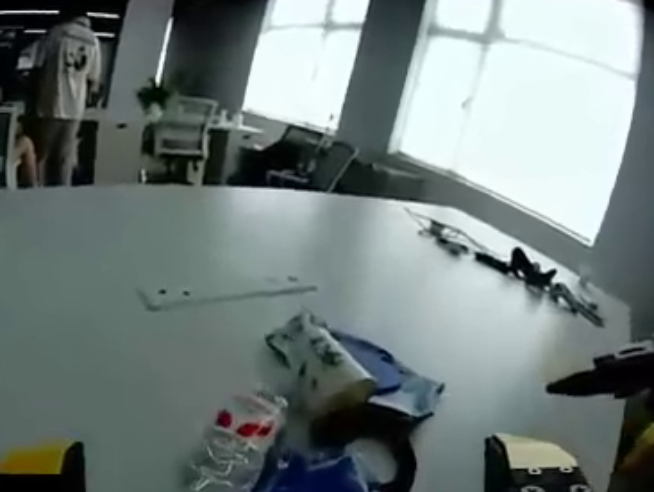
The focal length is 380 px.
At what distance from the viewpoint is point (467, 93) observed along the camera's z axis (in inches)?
97.64

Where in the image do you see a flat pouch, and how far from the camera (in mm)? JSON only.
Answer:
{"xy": [399, 378], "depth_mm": 441}

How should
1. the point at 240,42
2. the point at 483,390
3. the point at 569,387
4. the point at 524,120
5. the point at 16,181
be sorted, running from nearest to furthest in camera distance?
1. the point at 569,387
2. the point at 483,390
3. the point at 16,181
4. the point at 524,120
5. the point at 240,42

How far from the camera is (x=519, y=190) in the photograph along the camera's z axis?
7.503 ft

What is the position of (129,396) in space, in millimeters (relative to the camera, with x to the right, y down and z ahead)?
(-185, 141, 302)

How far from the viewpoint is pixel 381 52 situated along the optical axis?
290.0 centimetres

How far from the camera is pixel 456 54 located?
248.9 centimetres

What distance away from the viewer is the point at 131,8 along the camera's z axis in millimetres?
4032

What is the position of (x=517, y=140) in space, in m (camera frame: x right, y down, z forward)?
(1.298, -0.727, 2.260)

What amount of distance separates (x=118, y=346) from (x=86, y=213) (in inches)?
17.84

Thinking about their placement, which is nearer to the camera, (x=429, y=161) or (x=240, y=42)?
(x=429, y=161)

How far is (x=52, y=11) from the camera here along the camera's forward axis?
3.643m

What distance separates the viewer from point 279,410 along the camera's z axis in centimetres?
28.5

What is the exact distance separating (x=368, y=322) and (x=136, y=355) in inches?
13.67

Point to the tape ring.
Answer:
[381,462]

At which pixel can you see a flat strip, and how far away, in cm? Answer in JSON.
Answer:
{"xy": [224, 290], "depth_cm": 54.5}

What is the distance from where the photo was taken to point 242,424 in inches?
10.03

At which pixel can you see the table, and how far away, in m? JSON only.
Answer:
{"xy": [59, 364], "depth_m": 0.302}

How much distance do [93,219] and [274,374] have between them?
1.706ft

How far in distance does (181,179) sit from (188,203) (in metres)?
2.599

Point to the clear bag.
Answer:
(233, 453)
